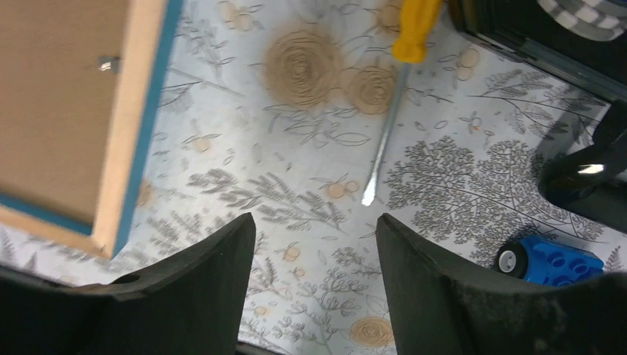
Prompt: From the wrist camera, does the floral cloth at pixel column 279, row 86 show up left or right of the gripper?
A. left
B. right
Response: A

Prompt: How far from the tips of my gripper is the screwdriver?
A. 6.5 in
B. 4.1 in
C. 2.6 in
D. 1.6 in
Response: B

Prompt: What's the remaining forward stroke to the floral cloth?
A. 2.9 in
B. 2.0 in
Response: A

